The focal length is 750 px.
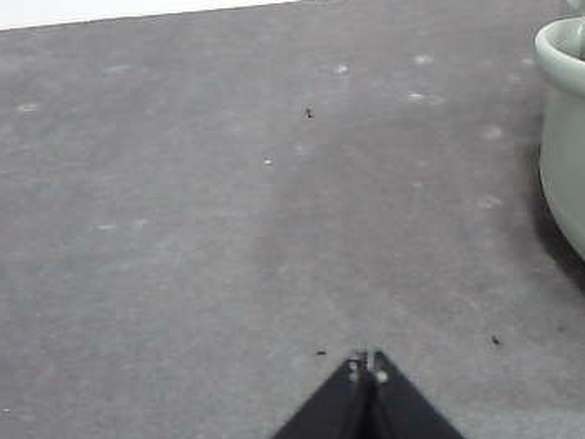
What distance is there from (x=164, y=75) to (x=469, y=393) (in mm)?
414

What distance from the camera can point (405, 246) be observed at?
14.56 inches

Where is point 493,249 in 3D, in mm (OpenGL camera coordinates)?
(97, -15, -358)

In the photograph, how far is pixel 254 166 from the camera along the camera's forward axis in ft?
1.52

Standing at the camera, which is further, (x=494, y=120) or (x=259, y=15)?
(x=259, y=15)

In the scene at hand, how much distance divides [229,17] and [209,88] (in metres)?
0.18

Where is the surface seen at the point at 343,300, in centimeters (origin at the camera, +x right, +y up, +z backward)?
(2.3, -3.7, -34.1)

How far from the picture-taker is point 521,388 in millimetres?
280

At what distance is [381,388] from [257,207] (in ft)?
1.02

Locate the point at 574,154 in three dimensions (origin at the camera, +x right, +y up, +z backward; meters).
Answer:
(0.110, 0.025, -0.286)

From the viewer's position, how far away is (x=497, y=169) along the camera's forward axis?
0.42 meters

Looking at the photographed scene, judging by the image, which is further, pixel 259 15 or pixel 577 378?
pixel 259 15

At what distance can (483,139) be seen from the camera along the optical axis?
0.45 m

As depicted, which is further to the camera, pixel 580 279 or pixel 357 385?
pixel 580 279

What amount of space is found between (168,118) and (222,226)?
15.9 centimetres

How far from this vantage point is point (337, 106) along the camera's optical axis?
523 mm

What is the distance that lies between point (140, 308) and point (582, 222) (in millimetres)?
200

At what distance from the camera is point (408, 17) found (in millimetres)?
667

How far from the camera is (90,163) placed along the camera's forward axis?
49.1 cm

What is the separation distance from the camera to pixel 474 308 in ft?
1.06

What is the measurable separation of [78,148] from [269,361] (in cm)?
26.1

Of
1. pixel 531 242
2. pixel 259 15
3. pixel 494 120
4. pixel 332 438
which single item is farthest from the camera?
pixel 259 15

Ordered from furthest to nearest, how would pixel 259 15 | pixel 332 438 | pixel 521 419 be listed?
pixel 259 15 → pixel 521 419 → pixel 332 438
